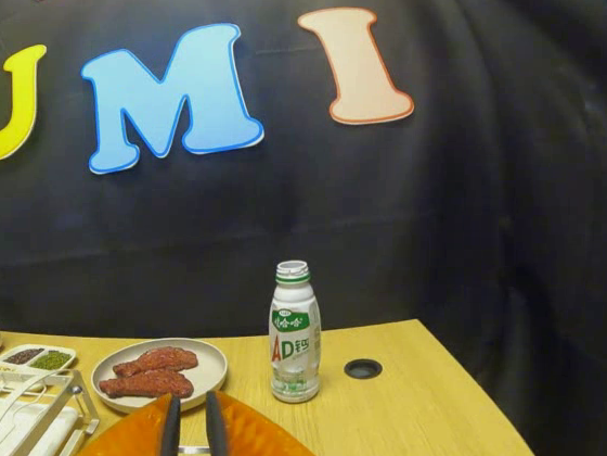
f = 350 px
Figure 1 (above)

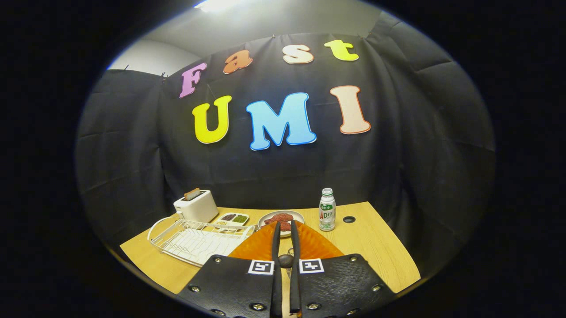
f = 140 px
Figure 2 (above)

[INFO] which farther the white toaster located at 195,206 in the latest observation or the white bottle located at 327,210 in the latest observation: the white toaster
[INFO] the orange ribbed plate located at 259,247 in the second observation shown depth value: 0.09 m
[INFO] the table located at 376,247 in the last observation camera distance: 0.33 m
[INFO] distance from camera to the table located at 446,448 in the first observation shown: 0.28 m
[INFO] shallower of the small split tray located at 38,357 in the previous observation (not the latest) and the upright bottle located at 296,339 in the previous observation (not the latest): the upright bottle
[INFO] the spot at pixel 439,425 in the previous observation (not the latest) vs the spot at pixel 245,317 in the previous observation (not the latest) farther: the spot at pixel 245,317 in the previous observation (not the latest)
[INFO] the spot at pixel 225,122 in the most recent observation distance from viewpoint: 0.76 m
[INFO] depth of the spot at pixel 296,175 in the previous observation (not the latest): 0.63 m
